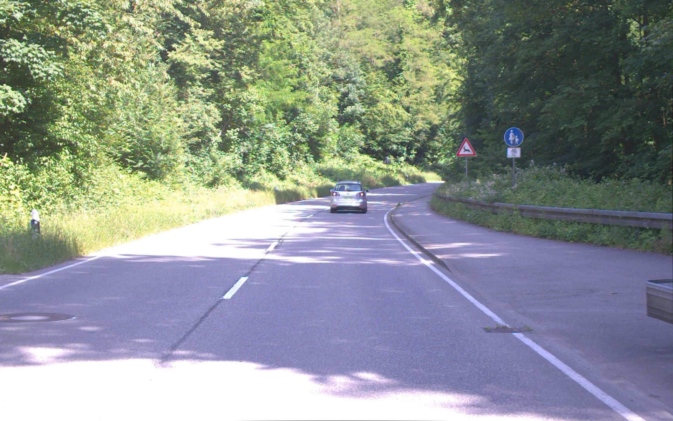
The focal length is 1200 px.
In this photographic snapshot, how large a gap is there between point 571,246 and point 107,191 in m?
16.2

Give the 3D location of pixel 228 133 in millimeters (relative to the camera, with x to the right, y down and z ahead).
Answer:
(-5881, -3976, 66565)

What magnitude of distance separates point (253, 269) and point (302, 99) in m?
56.9

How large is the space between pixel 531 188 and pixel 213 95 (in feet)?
95.9

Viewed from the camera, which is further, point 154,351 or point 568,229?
point 568,229

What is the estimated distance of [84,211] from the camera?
100.0 ft

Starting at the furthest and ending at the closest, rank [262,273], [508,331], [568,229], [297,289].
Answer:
[568,229] → [262,273] → [297,289] → [508,331]

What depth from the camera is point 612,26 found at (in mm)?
42313

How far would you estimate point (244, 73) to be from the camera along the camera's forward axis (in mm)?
67231

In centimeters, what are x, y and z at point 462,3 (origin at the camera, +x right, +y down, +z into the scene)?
(822, -1285, 7678)

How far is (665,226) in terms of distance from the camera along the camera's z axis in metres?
24.2

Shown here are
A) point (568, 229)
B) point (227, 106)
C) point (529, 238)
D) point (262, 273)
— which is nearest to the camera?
point (262, 273)

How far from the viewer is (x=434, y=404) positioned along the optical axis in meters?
8.70

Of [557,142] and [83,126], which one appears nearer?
[83,126]

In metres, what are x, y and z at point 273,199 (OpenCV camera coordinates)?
(-3.35, -0.40, 66.74)

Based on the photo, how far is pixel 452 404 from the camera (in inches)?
341

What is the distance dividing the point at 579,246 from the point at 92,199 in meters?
12.1

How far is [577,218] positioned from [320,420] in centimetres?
2158

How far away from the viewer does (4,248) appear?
861 inches

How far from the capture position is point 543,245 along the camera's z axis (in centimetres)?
2745

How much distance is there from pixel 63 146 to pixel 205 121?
31.8 m

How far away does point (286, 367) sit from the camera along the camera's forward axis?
411 inches

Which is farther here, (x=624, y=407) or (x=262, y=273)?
(x=262, y=273)
